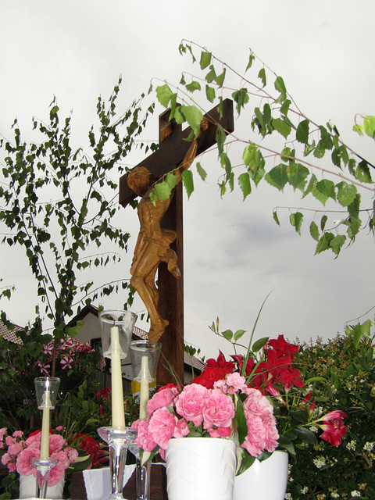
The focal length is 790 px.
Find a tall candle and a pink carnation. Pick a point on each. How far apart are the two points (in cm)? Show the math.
Tall candle: at (116, 382), depth ≈ 125.8 cm
Pink carnation: at (259, 424), depth ≈ 131.2 cm
Difference in the image plane ≈ 24.4 cm
Depth difference = 131.2 - 125.8 = 5.4 cm
Distance = √(difference in the image plane² + depth difference²) = √(24.4² + 5.4²) = 25.0 cm
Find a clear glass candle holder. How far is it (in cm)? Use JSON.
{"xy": [122, 327], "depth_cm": 138.1}
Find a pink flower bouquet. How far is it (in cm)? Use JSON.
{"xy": [241, 405], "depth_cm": 131.1}
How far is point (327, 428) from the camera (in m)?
1.477
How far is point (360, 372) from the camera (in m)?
1.584
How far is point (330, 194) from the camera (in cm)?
138.2
